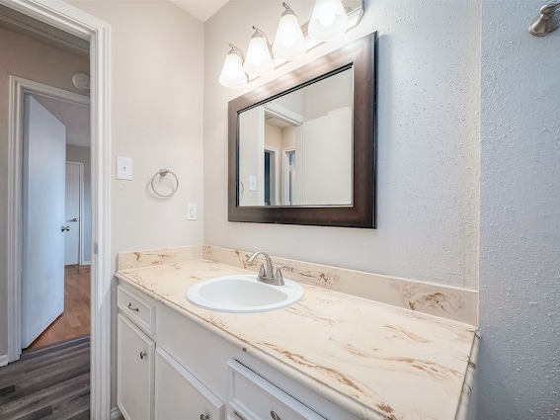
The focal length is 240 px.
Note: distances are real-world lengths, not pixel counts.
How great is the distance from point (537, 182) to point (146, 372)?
1.41m

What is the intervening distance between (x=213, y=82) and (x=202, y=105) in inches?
6.4

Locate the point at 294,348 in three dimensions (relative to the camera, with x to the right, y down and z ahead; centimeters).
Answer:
(3, 32, 55)

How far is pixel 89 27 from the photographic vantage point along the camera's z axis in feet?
3.69

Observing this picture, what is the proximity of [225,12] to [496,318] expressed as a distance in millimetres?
1909

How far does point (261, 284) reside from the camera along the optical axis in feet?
3.45

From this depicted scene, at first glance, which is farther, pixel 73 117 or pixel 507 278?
pixel 73 117

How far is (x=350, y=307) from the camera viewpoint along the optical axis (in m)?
0.82

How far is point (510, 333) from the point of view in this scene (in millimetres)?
623

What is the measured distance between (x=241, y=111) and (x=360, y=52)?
685mm

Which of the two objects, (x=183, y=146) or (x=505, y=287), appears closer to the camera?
(x=505, y=287)

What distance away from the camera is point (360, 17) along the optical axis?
930 mm

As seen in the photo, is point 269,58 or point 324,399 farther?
point 269,58

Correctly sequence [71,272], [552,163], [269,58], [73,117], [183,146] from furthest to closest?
[71,272], [73,117], [183,146], [269,58], [552,163]

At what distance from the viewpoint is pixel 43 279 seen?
6.39 ft

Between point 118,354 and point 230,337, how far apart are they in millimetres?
1006

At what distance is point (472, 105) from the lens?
71 centimetres

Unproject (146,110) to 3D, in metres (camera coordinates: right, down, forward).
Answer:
(-0.76, -0.57, 1.33)

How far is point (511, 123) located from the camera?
62 centimetres

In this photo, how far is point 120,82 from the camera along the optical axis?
1226 millimetres

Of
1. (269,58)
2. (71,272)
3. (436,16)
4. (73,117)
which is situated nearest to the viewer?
(436,16)

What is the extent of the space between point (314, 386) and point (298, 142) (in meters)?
0.93

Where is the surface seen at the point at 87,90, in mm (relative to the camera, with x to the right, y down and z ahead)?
(-1565, -967, 1866)
